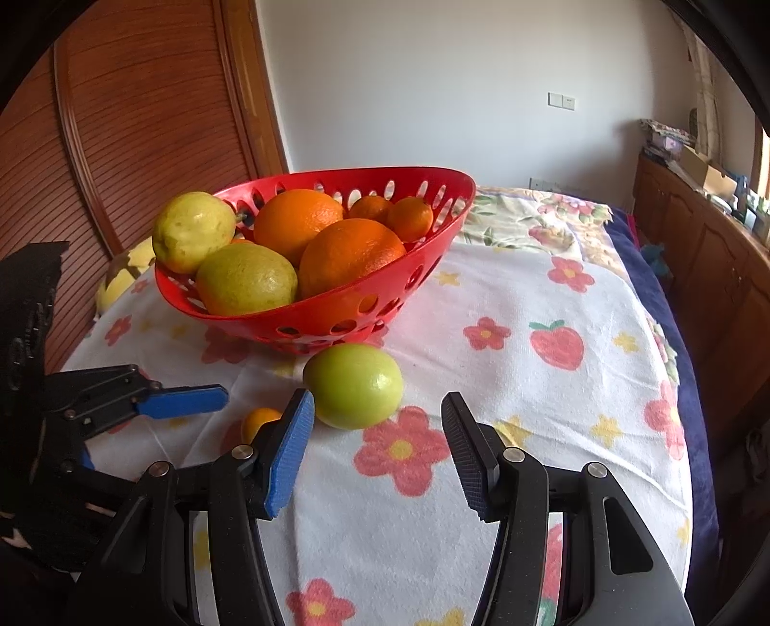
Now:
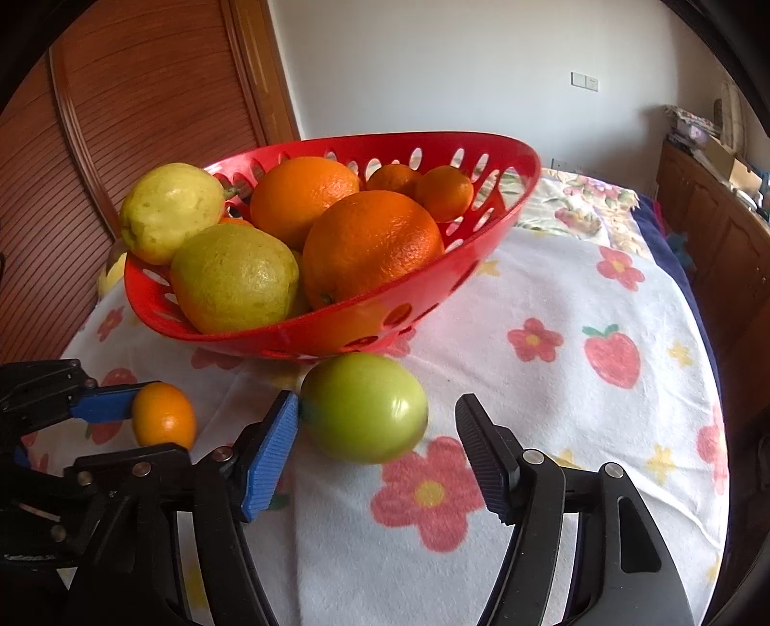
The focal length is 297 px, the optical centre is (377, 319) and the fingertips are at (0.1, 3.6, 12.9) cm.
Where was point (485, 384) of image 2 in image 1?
[446, 368]
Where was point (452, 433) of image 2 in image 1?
[418, 405]
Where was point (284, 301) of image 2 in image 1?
[288, 300]
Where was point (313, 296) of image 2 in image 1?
[308, 297]
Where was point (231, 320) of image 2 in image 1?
[249, 313]
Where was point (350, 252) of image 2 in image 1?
[336, 265]
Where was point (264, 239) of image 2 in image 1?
[273, 254]
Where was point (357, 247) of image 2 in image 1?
[341, 262]
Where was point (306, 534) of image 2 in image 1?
[302, 487]
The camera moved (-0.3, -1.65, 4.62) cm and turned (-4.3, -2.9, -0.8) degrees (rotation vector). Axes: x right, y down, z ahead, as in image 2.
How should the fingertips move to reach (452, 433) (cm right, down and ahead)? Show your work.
Same point in image 1: (418, 405)
Lens distortion: too large to triangulate
Depth ≈ 13.7 cm
Right of the camera ≈ 3.8 cm
Down from the camera ≈ 5.7 cm
Offset = (right, down, depth) - fingertips = (3.8, 5.7, 13.7) - (0.1, 3.6, 12.9) = (3.7, 2.1, 0.8) cm
Between the fingers? no
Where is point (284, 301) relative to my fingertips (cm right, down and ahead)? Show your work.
Same point in image 1: (288, 300)
Lens distortion: small
With the camera's turn undone = (288, 300) rotated by (4.3, 2.9, 0.8) degrees = (304, 277)
Shift in y = 277 - 301 = -24 px
Pixels from centre = 277 - 319 = -42 px
Depth = (focal length × move down - pixels from centre × move ahead) / shift = (297 × (-1.65) - (-42) × 4.62) / (-24) = (-490.05 - (-194.04)) / (-24) = -296.01 / (-24) = 12.3 cm
Right of the camera ≈ -4.0 cm
Down from the camera ≈ -0.8 cm
Offset = (right, down, depth) - fingertips = (-4.0, -0.8, 12.3) - (0.1, 3.6, 12.9) = (-4.1, -4.4, -0.6) cm
Between the fingers? no
